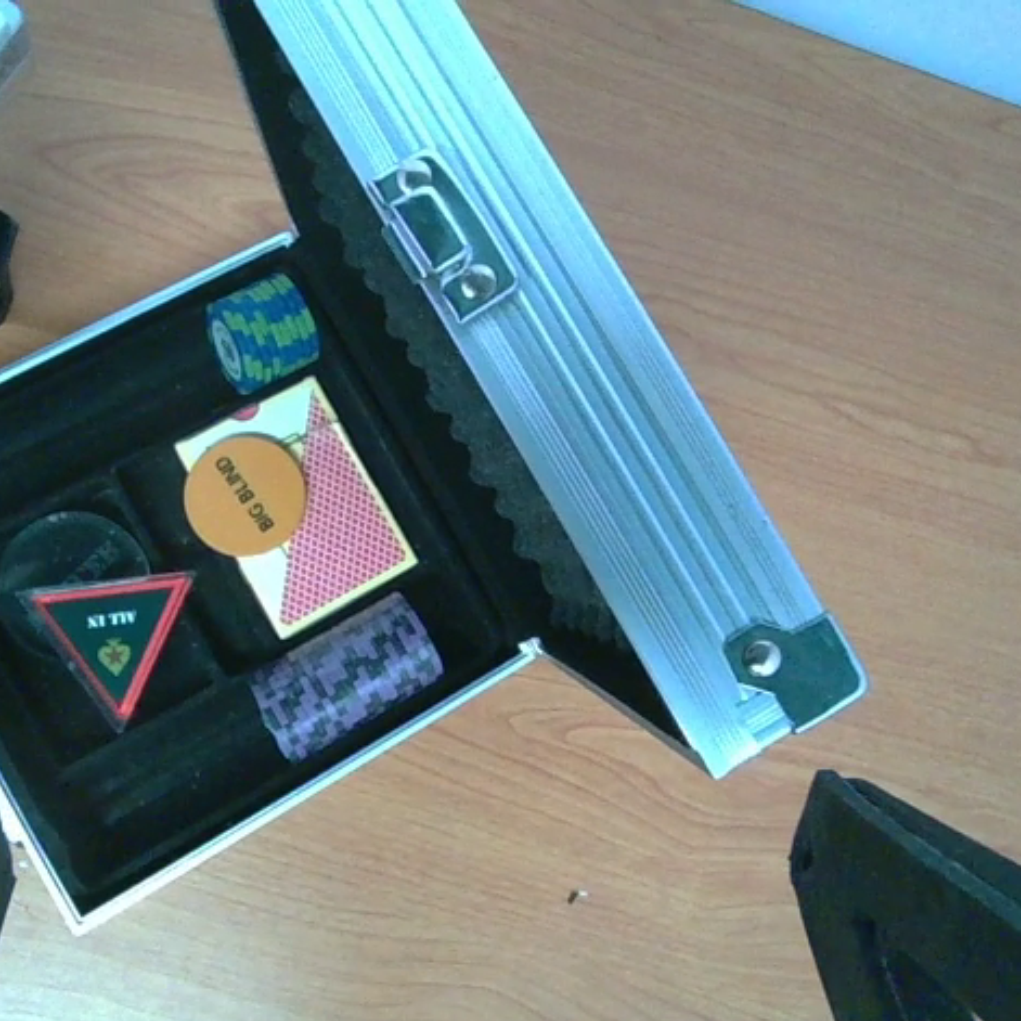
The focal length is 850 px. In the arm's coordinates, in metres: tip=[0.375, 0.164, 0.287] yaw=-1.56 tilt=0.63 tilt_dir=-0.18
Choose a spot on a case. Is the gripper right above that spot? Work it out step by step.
Case: pixel (582, 519)
Going straight down, the gripper lands at: (320, 705)
Offset right in the image ≈ 0.034 m
Offset up in the image ≈ 0.042 m
Image right, in the arm's axes = (cos(yaw), sin(yaw)) = (cos(-1.56), sin(-1.56)) = (0.011, -1.000)
Image up, in the arm's axes = (-sin(yaw), cos(yaw)) = (1.000, 0.011)
Move = offset right × image right + offset up × image up = 0.034 × (0.011, -1.000) + 0.042 × (1.000, 0.011) = (0.042, -0.034) m
Target = tip + move = (0.375, 0.164) + (0.042, -0.034) = (0.417, 0.130) m
Distance to move = √(0.042² + (-0.034)²) = 0.054 m
Lined up (within 0.02 m)? 0.054 ≥ 0.02, so no
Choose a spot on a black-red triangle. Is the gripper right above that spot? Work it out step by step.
Black-red triangle: pixel (111, 627)
Going straight down, the gripper lands at: (320, 705)
Offset right in the image ≈ -0.084 m
Offset up in the image ≈ 0.029 m
Image right, in the arm's axes = (cos(yaw), sin(yaw)) = (cos(-1.56), sin(-1.56)) = (0.011, -1.000)
Image up, in the arm's axes = (-sin(yaw), cos(yaw)) = (1.000, 0.011)
Move = offset right × image right + offset up × image up = -0.084 × (0.011, -1.000) + 0.029 × (1.000, 0.011) = (0.028, 0.084) m
Target = tip + move = (0.375, 0.164) + (0.028, 0.084) = (0.403, 0.248) m
Distance to move = √(0.028² + 0.084²) = 0.089 m
Lined up (within 0.02 m)? 0.089 ≥ 0.02, so no
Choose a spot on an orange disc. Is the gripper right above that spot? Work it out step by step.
Orange disc: pixel (246, 488)
Going straight down, the gripper lands at: (320, 705)
Offset right in the image ≈ -0.032 m
Offset up in the image ≈ 0.085 m
Image right, in the arm's axes = (cos(yaw), sin(yaw)) = (cos(-1.56), sin(-1.56)) = (0.011, -1.000)
Image up, in the arm's axes = (-sin(yaw), cos(yaw)) = (1.000, 0.011)
Move = offset right × image right + offset up × image up = -0.032 × (0.011, -1.000) + 0.085 × (1.000, 0.011) = (0.085, 0.033) m
Target = tip + move = (0.375, 0.164) + (0.085, 0.033) = (0.460, 0.197) m
Distance to move = √(0.085² + 0.033²) = 0.091 m
Lined up (within 0.02 m)? 0.091 ≥ 0.02, so no
